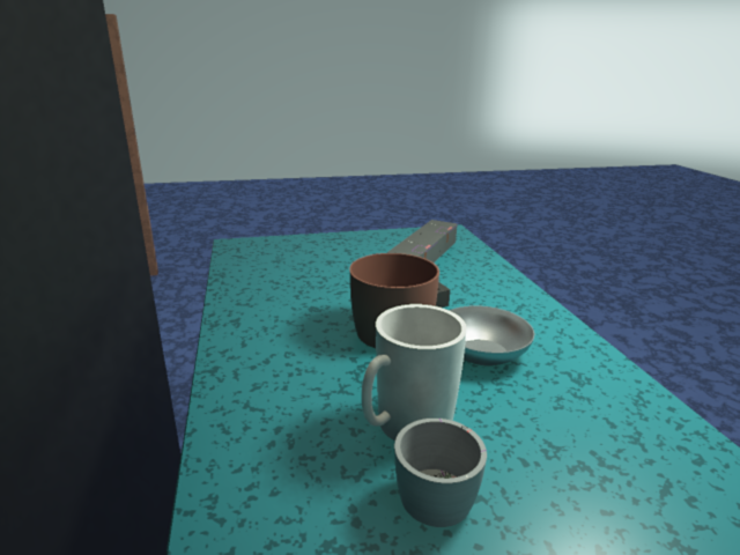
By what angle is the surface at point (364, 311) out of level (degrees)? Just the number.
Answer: 86
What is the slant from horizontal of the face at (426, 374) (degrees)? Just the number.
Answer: 89
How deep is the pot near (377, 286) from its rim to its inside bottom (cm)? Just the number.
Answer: 9.6
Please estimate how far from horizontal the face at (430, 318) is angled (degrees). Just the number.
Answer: 89
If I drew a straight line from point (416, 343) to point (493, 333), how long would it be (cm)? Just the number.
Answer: 19.3
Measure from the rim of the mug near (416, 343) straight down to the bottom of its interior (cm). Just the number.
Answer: 11.7
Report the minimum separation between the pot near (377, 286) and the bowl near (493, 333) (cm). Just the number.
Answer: 1.1
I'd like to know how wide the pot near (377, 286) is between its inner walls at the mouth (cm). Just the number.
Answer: 11.6
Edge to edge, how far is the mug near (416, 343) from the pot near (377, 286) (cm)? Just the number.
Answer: 8.9
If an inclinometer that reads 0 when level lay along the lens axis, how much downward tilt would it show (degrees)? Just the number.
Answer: 24
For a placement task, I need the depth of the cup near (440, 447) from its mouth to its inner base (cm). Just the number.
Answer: 5.2
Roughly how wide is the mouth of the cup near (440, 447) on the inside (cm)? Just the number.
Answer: 6.9
